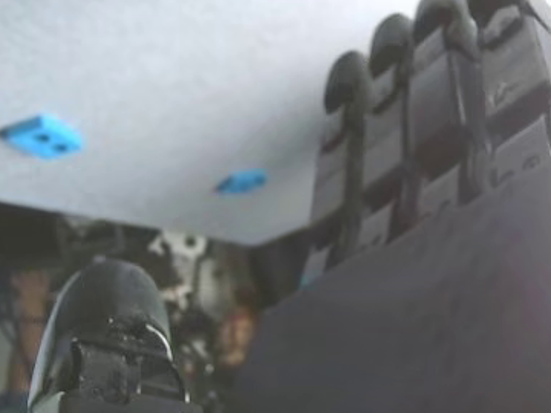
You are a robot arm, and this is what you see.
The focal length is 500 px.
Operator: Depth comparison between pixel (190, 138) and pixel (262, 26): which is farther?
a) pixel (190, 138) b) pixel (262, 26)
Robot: a) pixel (190, 138)
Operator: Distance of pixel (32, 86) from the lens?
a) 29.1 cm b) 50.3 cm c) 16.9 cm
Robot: a) 29.1 cm
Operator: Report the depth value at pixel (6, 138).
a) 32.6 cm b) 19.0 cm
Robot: a) 32.6 cm
